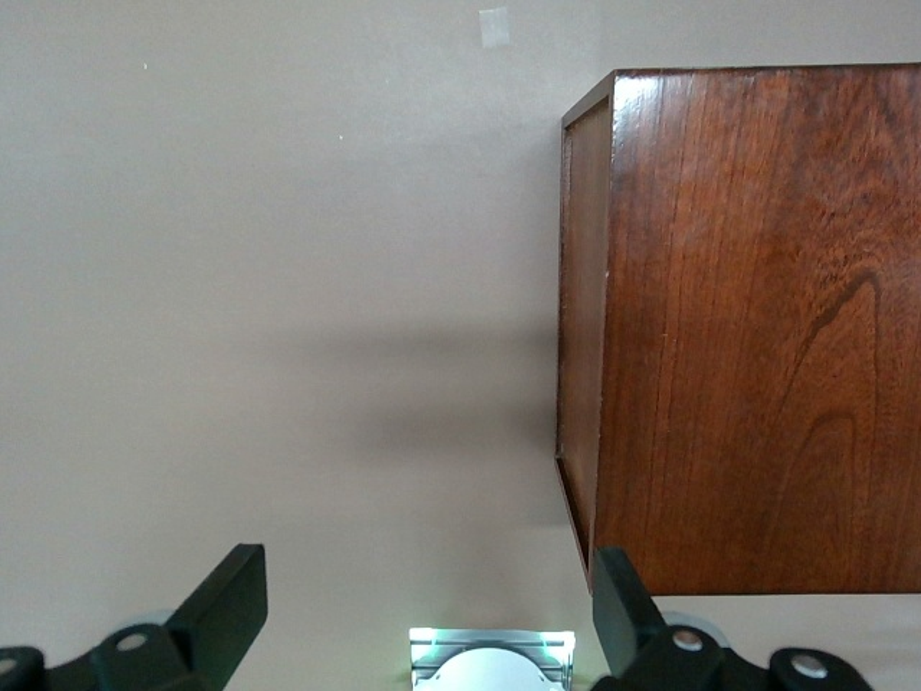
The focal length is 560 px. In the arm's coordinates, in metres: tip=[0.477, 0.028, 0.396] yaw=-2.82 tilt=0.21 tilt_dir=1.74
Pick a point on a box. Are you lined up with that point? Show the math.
Box: at (749, 331)
Going straight down, the gripper lands at: (467, 292)
Offset right in the image ~ 0.179 m
Offset up in the image ~ 0.016 m, after correcting for the viewing angle (in raw pixels, the point is below the landing spot)
Image right, in the arm's axes = (cos(yaw), sin(yaw)) = (cos(-2.82), sin(-2.82)) = (-0.949, -0.316)
Image up, in the arm's axes = (-sin(yaw), cos(yaw)) = (0.316, -0.949)
Move = offset right * image right + offset up * image up = 0.179 * (-0.949, -0.316) + 0.016 * (0.316, -0.949) = (-0.165, -0.072) m
New position = tip + move = (0.477, 0.028) + (-0.165, -0.072) = (0.312, -0.044) m
Distance to move = sqrt((-0.165)**2 + (-0.072)**2) = 0.180 m
Lined up (within 0.02 m)? 0.180 >= 0.02, so no
